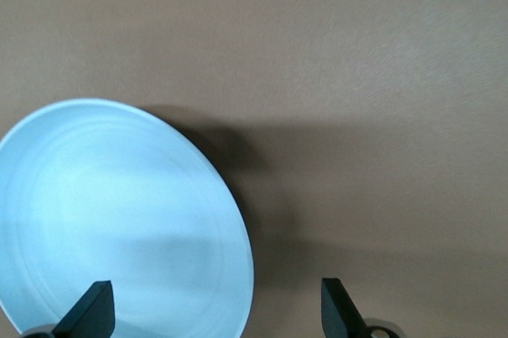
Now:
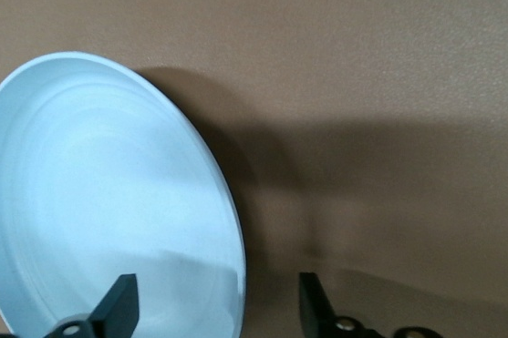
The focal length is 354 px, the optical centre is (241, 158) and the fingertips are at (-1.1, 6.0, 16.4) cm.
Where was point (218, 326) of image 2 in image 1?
[230, 299]
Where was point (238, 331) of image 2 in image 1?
[247, 299]
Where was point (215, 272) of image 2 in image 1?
[218, 247]
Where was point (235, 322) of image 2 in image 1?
[246, 292]
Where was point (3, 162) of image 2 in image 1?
[11, 184]
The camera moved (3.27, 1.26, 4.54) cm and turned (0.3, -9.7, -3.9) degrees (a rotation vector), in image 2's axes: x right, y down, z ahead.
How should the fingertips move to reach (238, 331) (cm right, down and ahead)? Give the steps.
Match in image 1: (247, 299)
Lens distortion: small
Corrected for the turn = (247, 299) rotated by (-0.3, 9.7, 3.9) degrees = (298, 305)
Disparity in x = 298 - 238 = 60 px
Pixels from centre = 298 - 241 = 57 px
Depth = (focal length * move right - pixels from centre * move ahead) / disparity = (354 * 3.27 - 57 * 4.54) / 60 = (1157.58 - 258.78) / 60 = 898.8 / 60 = 15.0 cm
Right of the camera = (x - centre x) * depth / focal length = (238 - 241) * 15.0 / 354 = -0.1 cm
Down from the camera = (y - centre y) * depth / focal length = (331 - 158) * 15.0 / 354 = 7.3 cm
Offset = (right, down, depth) - fingertips = (-0.1, 7.3, 15.0) - (-1.1, 6.0, 16.4) = (1.0, 1.3, -1.4) cm
Would the fingertips close on that exact spot? maybe
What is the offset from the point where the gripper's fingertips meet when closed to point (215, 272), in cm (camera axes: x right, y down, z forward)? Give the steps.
Match in image 1: (218, 247)
Lens distortion: small
Corrected for the turn = (218, 247) rotated by (-0.3, 9.7, 3.9) degrees = (272, 249)
Disparity in x = 272 - 215 = 57 px
Pixels from centre = 272 - 241 = 31 px
Depth = (focal length * move right - pixels from centre * move ahead) / disparity = (354 * 3.27 - 31 * 4.54) / 57 = (1157.58 - 140.74) / 57 = 1016.84 / 57 = 17.8 cm
Right of the camera = (x - centre x) * depth / focal length = (215 - 241) * 17.8 / 354 = -1.3 cm
Down from the camera = (y - centre y) * depth / focal length = (272 - 158) * 17.8 / 354 = 5.7 cm
Offset = (right, down, depth) - fingertips = (-1.3, 5.7, 17.8) - (-1.1, 6.0, 16.4) = (-0.2, -0.3, 1.4) cm
Would the fingertips close on that exact spot? no
